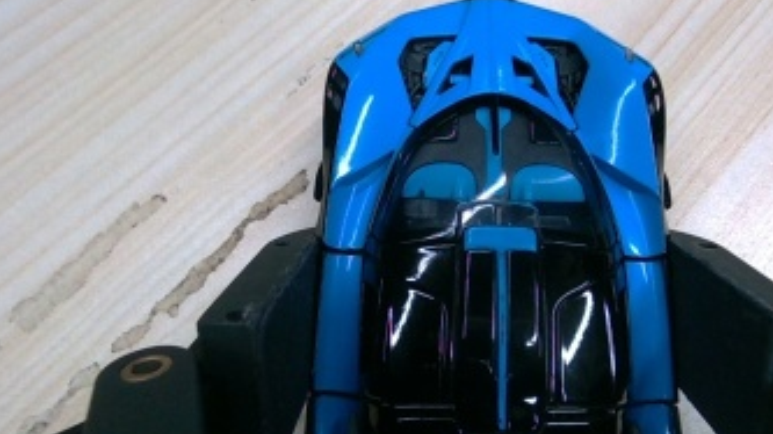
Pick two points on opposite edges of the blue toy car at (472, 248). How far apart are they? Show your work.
Real size ≈ 5.5 cm
Endpoints: (323, 248), (665, 248)
Size in the image = 665 - 323 = 342 px
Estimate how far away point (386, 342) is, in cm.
7.7
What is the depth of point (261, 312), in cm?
6.3
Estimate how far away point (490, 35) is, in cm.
9.2
